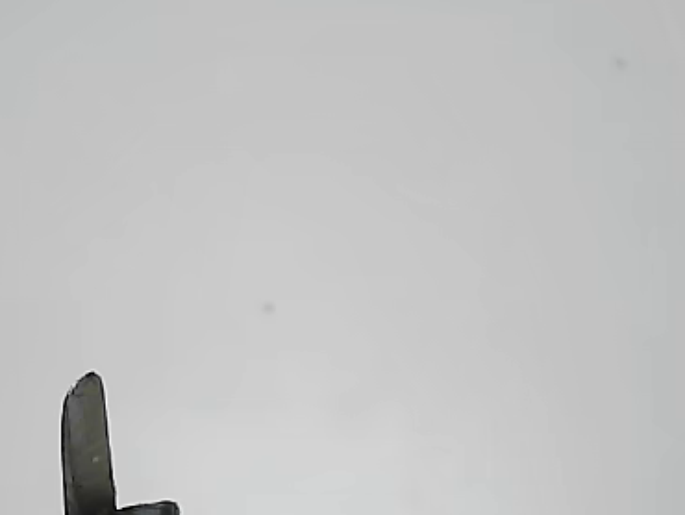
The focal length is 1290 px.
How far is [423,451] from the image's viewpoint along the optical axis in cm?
29.2

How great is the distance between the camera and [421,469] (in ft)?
0.950

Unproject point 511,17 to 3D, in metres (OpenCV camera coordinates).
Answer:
(0.047, -0.067, 0.348)

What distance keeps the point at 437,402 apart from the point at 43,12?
0.513 ft

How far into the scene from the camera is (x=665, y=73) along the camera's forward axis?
1.116ft

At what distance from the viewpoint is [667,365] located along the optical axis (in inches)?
11.87

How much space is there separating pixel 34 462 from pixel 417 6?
0.528 feet

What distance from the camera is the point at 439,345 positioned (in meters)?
0.303

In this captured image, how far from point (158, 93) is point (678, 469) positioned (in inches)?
6.49

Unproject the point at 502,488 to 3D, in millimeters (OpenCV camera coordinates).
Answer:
(37, 53, 288)

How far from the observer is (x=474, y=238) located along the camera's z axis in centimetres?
31.6

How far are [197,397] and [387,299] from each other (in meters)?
0.051

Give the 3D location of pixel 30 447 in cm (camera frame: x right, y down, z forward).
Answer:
(-7.3, 4.4, 29.1)

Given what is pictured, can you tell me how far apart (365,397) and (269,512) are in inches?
1.39

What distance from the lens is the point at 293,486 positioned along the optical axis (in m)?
0.288

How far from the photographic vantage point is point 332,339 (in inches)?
11.95

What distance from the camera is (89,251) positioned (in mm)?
313

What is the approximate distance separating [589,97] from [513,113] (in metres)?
0.022
